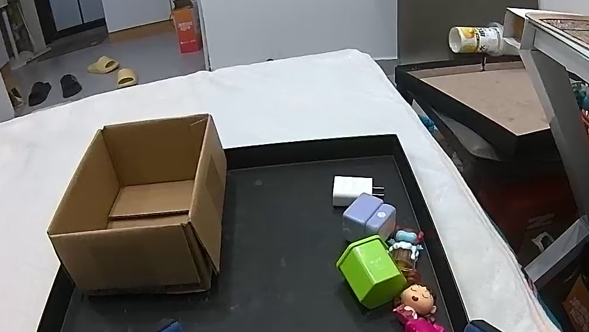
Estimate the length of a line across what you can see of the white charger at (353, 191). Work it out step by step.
True span ≈ 6.2 cm
Endpoints: (333, 191), (382, 193)
Span in pixels = √((382 - 333)² + (193 - 191)²) = 49 px
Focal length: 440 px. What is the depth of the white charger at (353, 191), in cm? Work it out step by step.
Distance from the camera = focal length · true span / span in pixels = 440 · 6.2 / 49 = 55.7 cm
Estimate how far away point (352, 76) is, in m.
0.82
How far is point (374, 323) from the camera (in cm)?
40.6
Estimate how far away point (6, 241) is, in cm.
50.9
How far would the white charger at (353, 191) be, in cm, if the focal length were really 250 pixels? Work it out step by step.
Distance from the camera = focal length · true span / span in pixels = 250 · 6.2 / 49 = 31.6 cm
